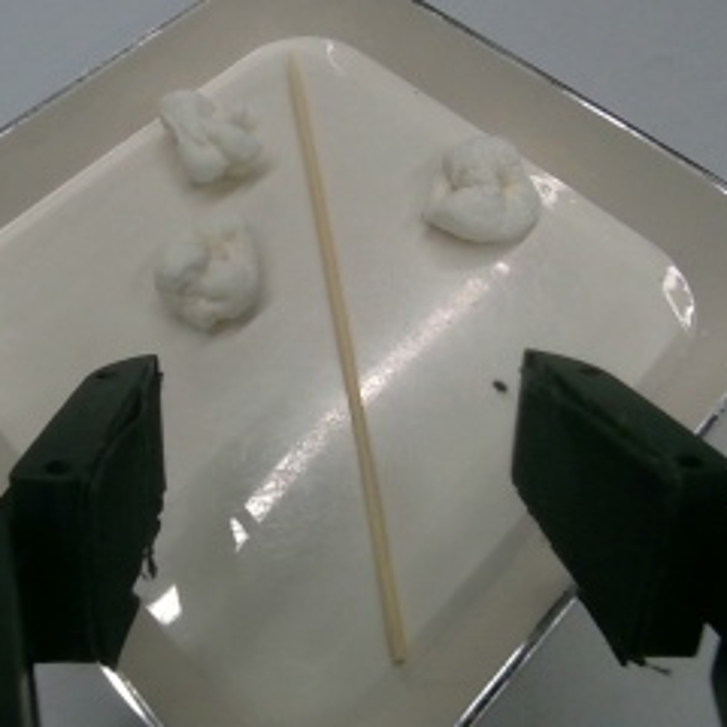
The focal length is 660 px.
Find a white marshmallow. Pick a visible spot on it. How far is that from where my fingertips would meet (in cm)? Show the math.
Where the fingertips would meet: at (329, 407), depth ≈ 11.4 cm
White marshmallow: at (483, 204), depth ≈ 14.4 cm
Ahead = object depth - fingertip depth = 14.4 - 11.4 = 3.0 cm
Right of the fingertips ≈ 3.6 cm
Down from the fingertips ≈ -4.2 cm
Straight-line distance = √(ahead² + right² + down²) = √(3.0² + 3.6² + (-4.2)²) = 6.3 cm
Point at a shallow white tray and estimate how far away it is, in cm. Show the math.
Pixel: (1, 280)
Edges: (125, 56), (563, 602)
Apparent size = √((563 - 125)² + (602 - 56)²) = 700 px
Actual size ≈ 15.4 cm
Distance from the camera = focal length × actual size / apparent size = 660 × 15.4 / 700 = 14.5 cm
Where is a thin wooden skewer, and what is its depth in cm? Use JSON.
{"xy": [392, 607], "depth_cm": 12.0}
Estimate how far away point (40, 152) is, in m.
0.158
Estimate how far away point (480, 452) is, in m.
0.132
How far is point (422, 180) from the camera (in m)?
0.161
